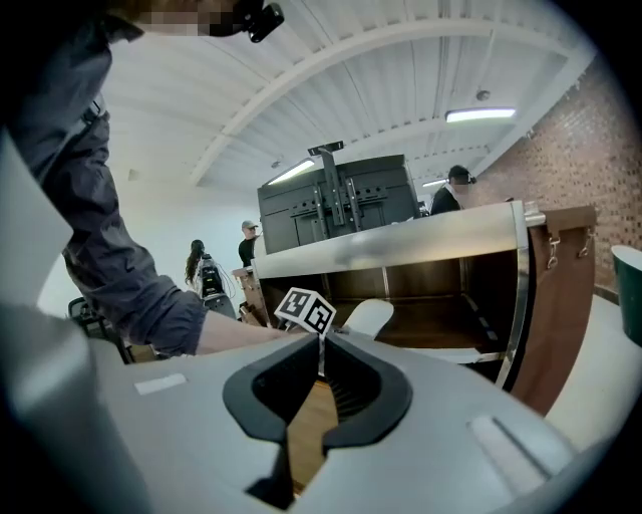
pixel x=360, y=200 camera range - 0.929 metres.
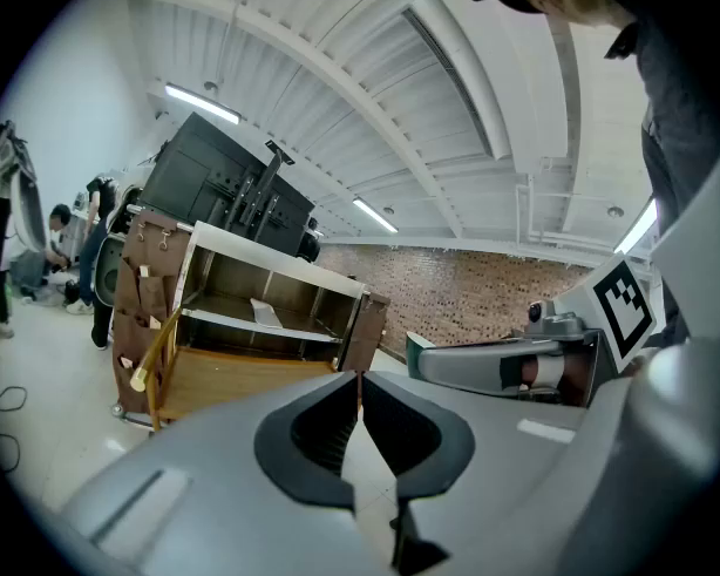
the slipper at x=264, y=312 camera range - 0.738 metres.
